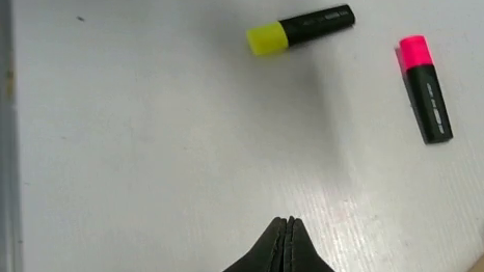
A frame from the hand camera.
how far away is the pink highlighter from the camera in this shot
[inches]
=> 14.5 in.
How wide is the pink highlighter from the gripper's point of view in inches?
=> 1.1 in.
